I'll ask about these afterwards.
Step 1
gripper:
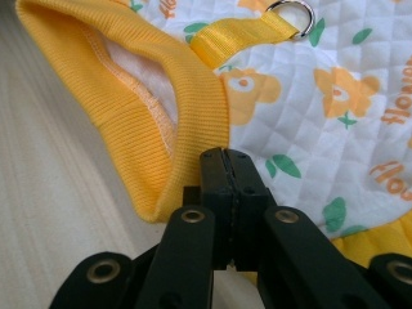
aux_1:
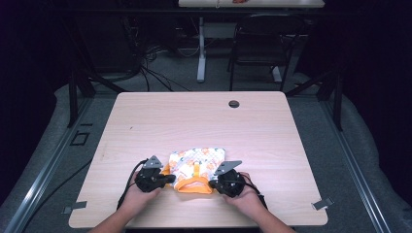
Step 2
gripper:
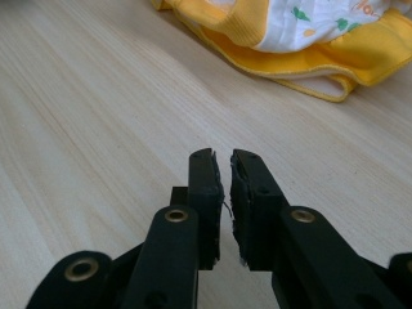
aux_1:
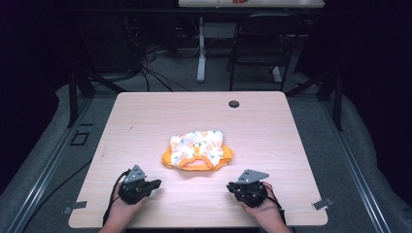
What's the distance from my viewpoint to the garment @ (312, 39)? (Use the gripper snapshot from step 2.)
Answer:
around 15.7 cm
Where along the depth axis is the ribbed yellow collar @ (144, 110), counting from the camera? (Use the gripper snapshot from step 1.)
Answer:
around 10.1 cm
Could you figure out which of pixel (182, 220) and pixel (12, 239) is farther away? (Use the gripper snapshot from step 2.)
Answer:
pixel (12, 239)
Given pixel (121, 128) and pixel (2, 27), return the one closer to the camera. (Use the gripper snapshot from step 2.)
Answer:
pixel (121, 128)
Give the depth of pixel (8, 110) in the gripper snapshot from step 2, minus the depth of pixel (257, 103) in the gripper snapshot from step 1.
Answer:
6.8 cm
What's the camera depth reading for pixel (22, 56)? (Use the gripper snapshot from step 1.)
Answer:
around 16.4 cm
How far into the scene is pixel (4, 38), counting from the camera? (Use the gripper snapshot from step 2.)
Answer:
around 19.8 cm
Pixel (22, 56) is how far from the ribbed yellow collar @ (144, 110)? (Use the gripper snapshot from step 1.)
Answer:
around 11.7 cm
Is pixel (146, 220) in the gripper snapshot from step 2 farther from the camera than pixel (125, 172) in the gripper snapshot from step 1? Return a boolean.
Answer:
true
